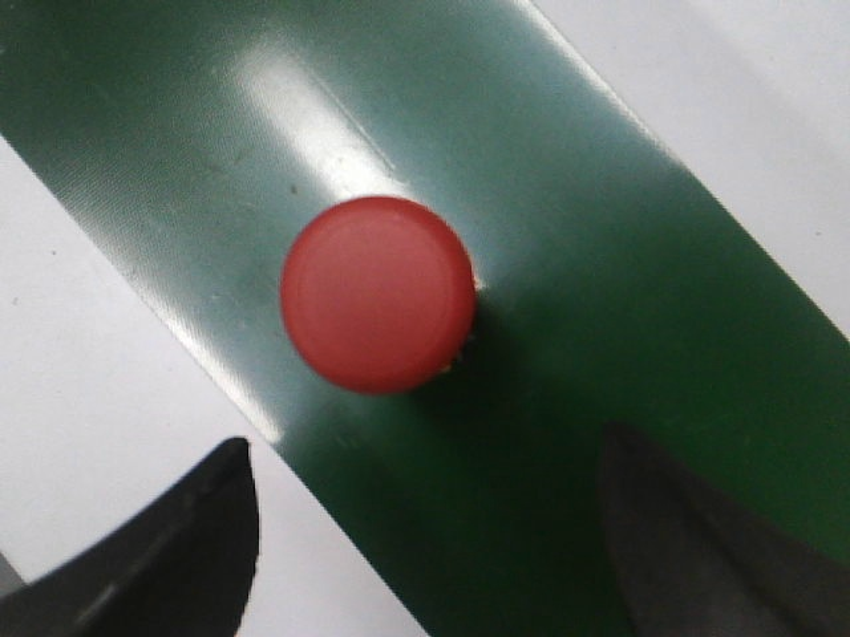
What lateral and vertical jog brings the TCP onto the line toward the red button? 10 mm left, 37 mm up
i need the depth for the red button Approximately 105 mm
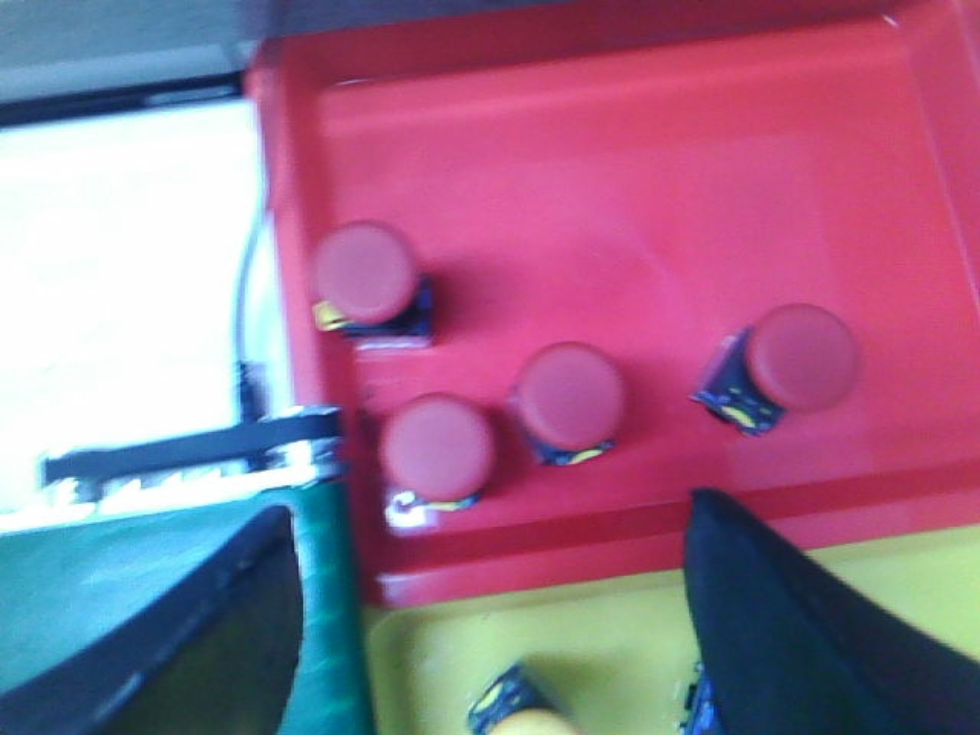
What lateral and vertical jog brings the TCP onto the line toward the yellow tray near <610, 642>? 48 mm right, 156 mm down
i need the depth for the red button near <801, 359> Approximately 263 mm
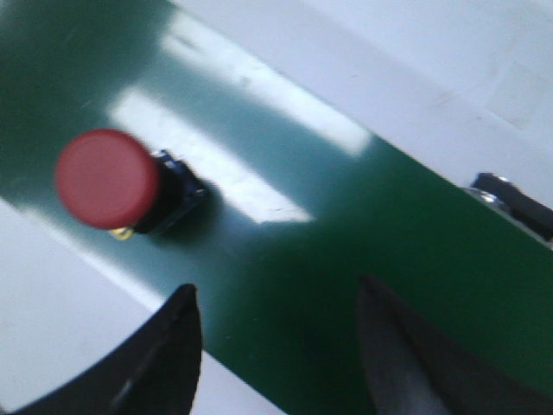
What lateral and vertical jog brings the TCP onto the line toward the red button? 53 mm left, 33 mm up
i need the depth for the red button Approximately 127 mm
